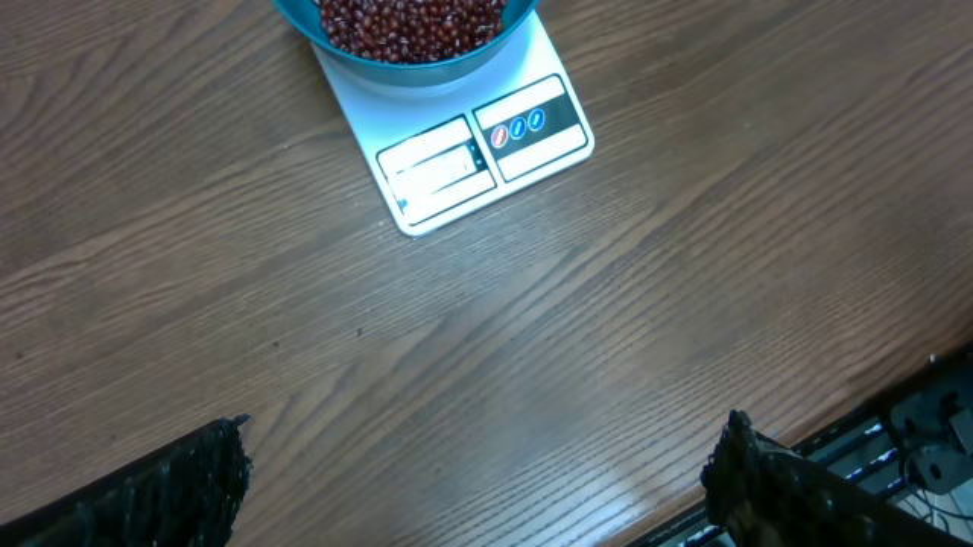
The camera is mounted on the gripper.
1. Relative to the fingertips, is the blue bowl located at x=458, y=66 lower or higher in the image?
higher
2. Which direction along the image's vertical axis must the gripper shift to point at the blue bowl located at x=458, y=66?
up
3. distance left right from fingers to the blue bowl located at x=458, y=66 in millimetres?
left: 17 mm
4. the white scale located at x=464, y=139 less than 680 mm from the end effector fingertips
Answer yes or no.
yes
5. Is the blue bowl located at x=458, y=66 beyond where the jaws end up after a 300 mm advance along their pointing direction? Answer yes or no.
no
